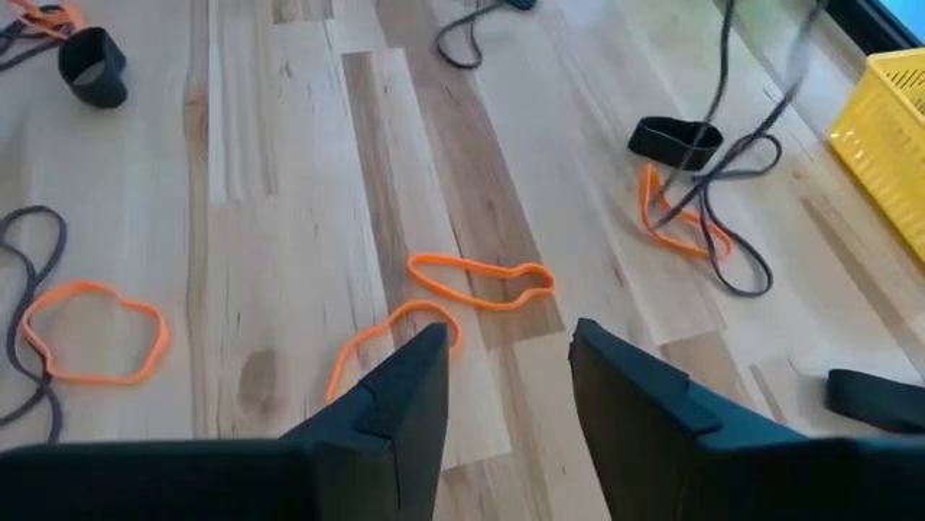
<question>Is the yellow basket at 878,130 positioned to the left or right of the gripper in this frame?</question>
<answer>Right</answer>
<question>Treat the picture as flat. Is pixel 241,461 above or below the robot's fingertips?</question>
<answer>Below</answer>
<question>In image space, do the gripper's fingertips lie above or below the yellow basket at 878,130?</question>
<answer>Below</answer>
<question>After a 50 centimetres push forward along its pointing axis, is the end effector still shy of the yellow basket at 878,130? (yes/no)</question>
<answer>No</answer>
